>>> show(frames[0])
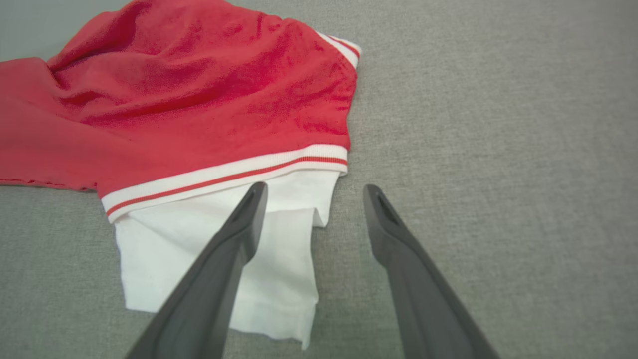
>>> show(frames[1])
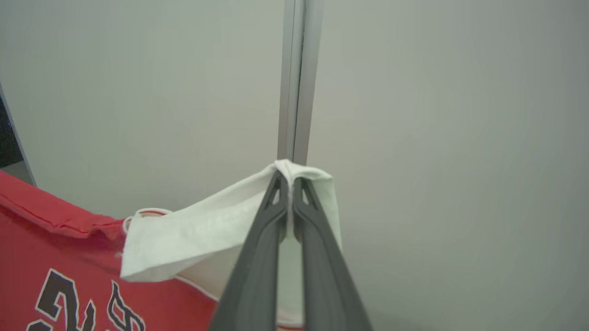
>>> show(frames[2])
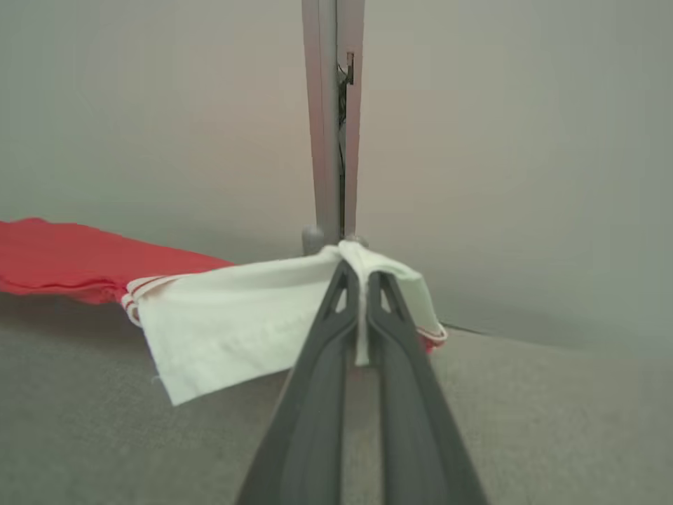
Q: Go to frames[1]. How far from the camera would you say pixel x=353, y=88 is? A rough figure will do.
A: Pixel x=353, y=88 sits about 42 cm away.
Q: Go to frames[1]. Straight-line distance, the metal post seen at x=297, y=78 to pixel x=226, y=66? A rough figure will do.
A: Roughly 15 cm.
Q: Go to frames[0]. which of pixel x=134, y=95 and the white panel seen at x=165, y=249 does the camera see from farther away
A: pixel x=134, y=95
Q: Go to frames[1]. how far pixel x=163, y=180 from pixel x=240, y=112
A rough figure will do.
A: About 31 cm.
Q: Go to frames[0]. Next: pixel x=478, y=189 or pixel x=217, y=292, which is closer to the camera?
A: It looks like pixel x=217, y=292 is nearer.
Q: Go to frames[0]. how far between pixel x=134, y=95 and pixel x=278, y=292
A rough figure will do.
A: approx 19 cm
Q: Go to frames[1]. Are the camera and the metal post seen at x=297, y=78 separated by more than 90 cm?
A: No.
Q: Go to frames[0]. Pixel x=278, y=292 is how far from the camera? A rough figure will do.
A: Roughly 12 cm.
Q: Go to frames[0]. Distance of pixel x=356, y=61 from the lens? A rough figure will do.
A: Its depth is about 16 cm.
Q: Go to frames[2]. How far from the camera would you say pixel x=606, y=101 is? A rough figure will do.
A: About 33 cm from the camera.
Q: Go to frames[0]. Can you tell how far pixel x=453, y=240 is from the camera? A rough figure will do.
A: Looks like 12 cm.
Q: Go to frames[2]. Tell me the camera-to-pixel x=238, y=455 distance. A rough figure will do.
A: Estimated at 20 cm.
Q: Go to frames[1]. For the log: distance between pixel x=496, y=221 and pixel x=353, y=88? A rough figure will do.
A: 39 cm
